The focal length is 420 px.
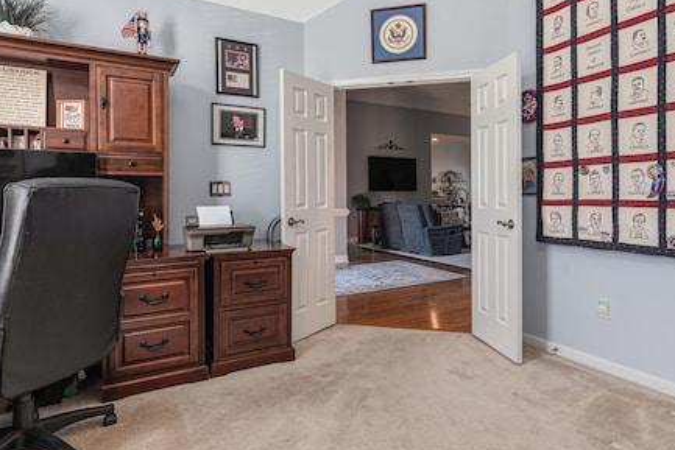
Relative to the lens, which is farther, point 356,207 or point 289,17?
point 356,207

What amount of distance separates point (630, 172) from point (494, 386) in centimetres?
147

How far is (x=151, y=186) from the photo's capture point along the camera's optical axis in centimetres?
302

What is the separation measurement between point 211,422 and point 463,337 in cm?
192

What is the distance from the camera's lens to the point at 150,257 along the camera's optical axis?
257 centimetres

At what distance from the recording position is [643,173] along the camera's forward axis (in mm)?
2299

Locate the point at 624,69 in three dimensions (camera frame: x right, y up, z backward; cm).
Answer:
(169, 92, -233)

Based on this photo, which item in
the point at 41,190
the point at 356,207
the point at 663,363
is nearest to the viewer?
the point at 41,190

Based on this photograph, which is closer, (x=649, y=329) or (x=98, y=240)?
(x=98, y=240)

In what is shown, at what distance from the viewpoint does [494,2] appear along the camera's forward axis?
306cm

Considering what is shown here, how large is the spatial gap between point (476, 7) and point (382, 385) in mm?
2825

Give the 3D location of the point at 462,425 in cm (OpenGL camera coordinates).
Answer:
(60, -94, -207)

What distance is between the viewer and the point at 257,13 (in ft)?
11.4

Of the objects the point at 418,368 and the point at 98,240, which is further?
the point at 418,368

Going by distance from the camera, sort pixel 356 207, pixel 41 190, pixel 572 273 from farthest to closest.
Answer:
pixel 356 207 > pixel 572 273 > pixel 41 190

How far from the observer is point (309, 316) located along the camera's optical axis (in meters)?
3.38

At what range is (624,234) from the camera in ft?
7.93

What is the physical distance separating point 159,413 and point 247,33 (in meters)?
2.81

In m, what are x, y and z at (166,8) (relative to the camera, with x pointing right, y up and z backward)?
(-1.28, 1.64, -3.15)

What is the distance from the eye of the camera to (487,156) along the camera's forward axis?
302 cm

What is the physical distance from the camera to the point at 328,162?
3.51m

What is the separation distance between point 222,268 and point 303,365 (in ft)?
2.69

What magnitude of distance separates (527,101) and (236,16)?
240 cm
